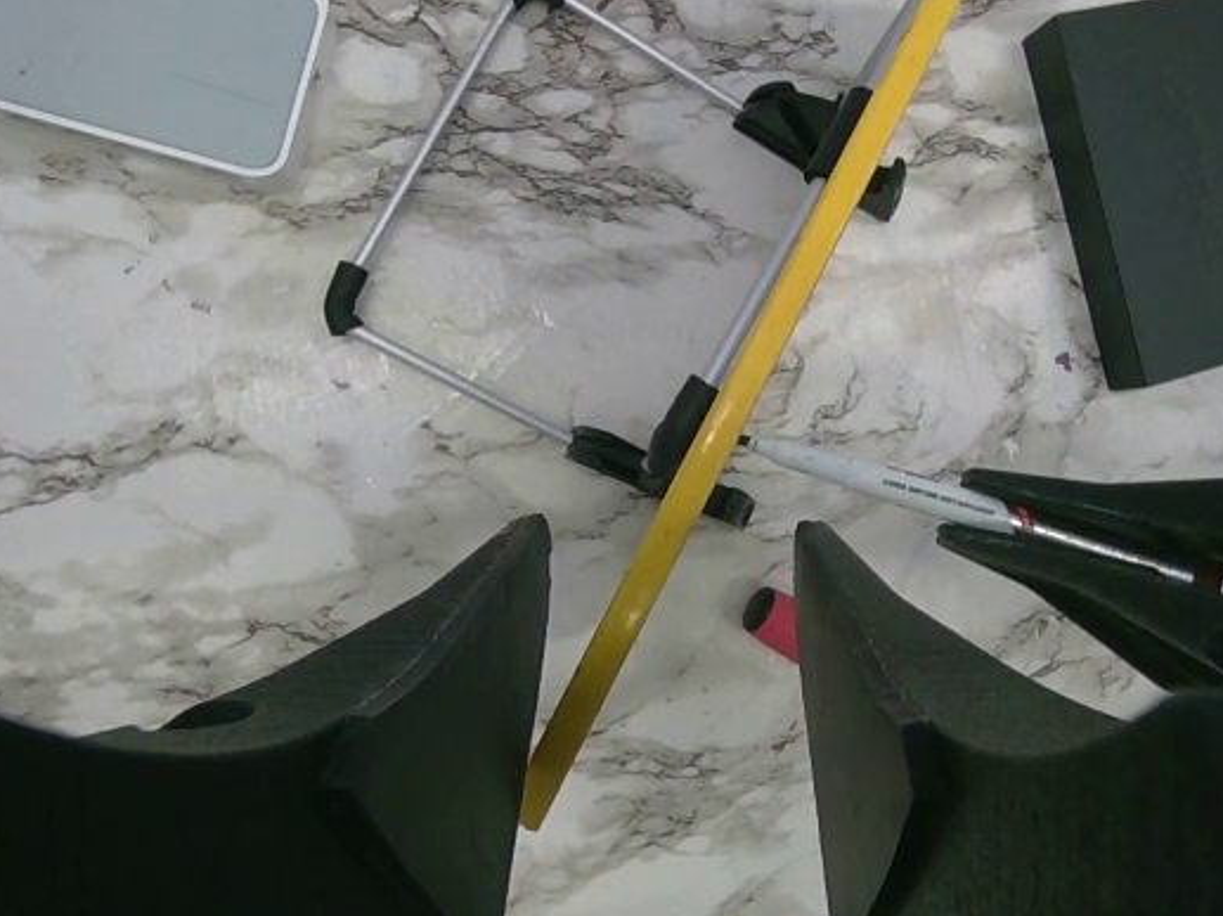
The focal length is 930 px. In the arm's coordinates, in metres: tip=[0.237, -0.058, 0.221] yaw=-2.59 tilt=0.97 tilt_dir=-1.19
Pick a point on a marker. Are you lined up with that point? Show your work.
Marker: pixel (937, 500)
Spot straight below the gripper: (670, 541)
Offset right in the picture ≈ 0.091 m
Offset up in the picture ≈ 0.005 m
Picture right, in the arm's axes = (cos(yaw), sin(yaw)) = (cos(-2.59), sin(-2.59)) = (-0.852, -0.524)
Picture up, in the arm's axes = (-sin(yaw), cos(yaw)) = (0.524, -0.852)
Move = offset right × picture right + offset up × picture up = 0.091 × (-0.852, -0.524) + 0.005 × (0.524, -0.852) = (-0.075, -0.052) m
Goal = tip + move = (0.237, -0.058) + (-0.075, -0.052) = (0.162, -0.110) m
Length of the move = √((-0.075)² + (-0.052)²) = 0.091 m
Lined up (within 0.02 m)? 0.091 ≥ 0.02, so no
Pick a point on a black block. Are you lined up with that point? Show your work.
Black block: pixel (1155, 91)
Spot straight below the gripper: (670, 541)
Offset right in the picture ≈ 0.240 m
Offset up in the picture ≈ 0.174 m
Picture right, in the arm's axes = (cos(yaw), sin(yaw)) = (cos(-2.59), sin(-2.59)) = (-0.852, -0.524)
Picture up, in the arm's axes = (-sin(yaw), cos(yaw)) = (0.524, -0.852)
Move = offset right × picture right + offset up × picture up = 0.240 × (-0.852, -0.524) + 0.174 × (0.524, -0.852) = (-0.113, -0.274) m
Goal = tip + move = (0.237, -0.058) + (-0.113, -0.274) = (0.124, -0.332) m
Length of the move = √((-0.113)² + (-0.274)²) = 0.296 m
Lined up (within 0.02 m)? 0.296 ≥ 0.02, so no
